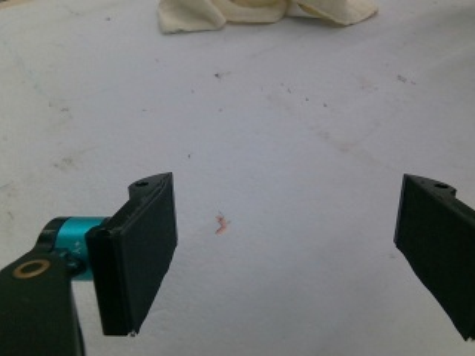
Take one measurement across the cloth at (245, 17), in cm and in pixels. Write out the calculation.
Actual span: about 20.8 cm
Edges: (159, 17), (368, 17)
Span in the image = 368 - 159 = 209 px
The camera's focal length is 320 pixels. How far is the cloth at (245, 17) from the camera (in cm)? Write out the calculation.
Depth = focal length * actual span / span in the image = 320 * 20.8 / 209 = 31.8 cm
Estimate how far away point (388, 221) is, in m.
0.17
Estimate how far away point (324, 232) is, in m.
0.17
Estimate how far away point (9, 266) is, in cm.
6.4
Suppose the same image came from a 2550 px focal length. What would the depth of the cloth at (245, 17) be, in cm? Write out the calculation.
Depth = focal length * actual span / span in the image = 2550 * 20.8 / 209 = 253.8 cm
